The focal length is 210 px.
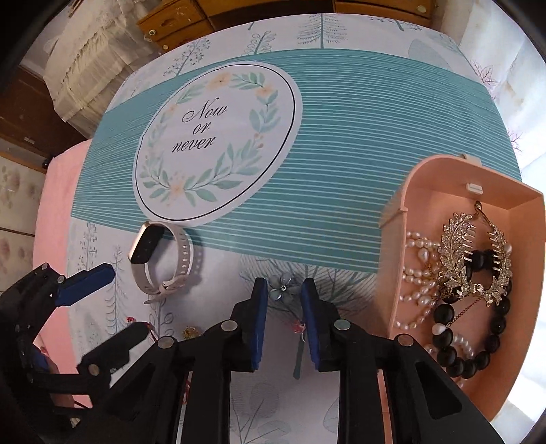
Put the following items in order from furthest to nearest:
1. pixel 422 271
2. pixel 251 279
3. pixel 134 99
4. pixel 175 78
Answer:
pixel 134 99 → pixel 175 78 → pixel 251 279 → pixel 422 271

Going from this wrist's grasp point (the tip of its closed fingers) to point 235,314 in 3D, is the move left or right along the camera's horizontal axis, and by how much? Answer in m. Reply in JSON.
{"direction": "left", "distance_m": 0.022}

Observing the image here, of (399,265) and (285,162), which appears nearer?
(399,265)

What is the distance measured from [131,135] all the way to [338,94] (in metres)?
0.272

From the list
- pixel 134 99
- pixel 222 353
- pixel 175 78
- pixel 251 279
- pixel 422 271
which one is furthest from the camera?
pixel 134 99

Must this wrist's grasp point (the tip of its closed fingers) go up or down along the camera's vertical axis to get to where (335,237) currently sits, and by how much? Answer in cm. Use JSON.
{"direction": "up", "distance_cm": 3.4}

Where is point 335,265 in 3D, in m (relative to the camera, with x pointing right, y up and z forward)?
(0.035, -0.020, 0.133)

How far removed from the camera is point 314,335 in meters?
0.075

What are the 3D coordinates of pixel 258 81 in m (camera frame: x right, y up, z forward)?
(-0.024, 0.158, 0.173)

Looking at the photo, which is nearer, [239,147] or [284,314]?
[284,314]

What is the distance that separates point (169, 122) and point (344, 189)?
21.0 centimetres

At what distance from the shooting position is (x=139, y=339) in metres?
0.096

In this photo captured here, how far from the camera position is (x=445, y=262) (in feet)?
0.326

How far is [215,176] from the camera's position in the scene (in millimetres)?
165

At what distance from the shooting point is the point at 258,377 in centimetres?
13.3

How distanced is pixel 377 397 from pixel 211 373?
50 mm

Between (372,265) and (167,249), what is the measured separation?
0.167 m

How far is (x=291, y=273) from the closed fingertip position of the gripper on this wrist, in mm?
15

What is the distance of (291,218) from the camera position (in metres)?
0.144

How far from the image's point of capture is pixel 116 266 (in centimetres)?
18.6

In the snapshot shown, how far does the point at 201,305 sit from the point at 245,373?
6.5 cm

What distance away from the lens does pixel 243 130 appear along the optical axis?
16.5 cm

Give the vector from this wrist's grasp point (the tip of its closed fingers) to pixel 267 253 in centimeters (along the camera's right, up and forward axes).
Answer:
(-1.2, 2.4, 1.6)

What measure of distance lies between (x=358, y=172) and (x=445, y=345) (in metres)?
0.135

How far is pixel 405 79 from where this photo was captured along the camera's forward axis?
0.449 ft

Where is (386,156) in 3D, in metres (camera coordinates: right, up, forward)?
(0.077, 0.058, 0.134)

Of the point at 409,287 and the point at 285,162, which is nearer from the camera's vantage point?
the point at 409,287
